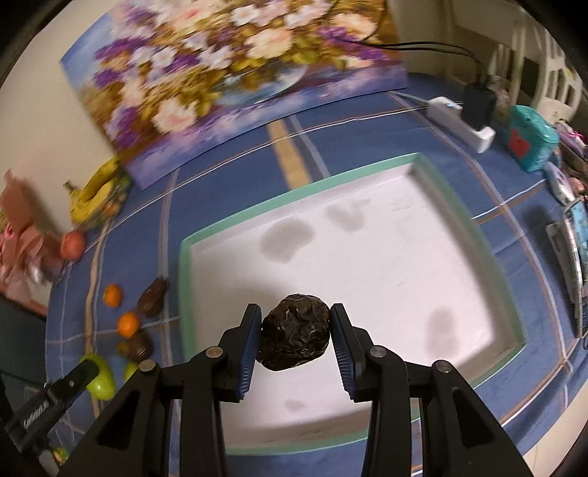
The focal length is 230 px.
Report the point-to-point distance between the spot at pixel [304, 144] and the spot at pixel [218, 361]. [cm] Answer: 29.8 cm
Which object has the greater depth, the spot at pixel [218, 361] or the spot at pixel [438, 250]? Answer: the spot at pixel [438, 250]
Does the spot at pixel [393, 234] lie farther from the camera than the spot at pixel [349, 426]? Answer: yes
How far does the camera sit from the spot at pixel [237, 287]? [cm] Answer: 22.8 cm
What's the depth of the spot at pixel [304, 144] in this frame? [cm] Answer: 29.3 cm
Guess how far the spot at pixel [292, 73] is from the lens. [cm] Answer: 29.1 cm
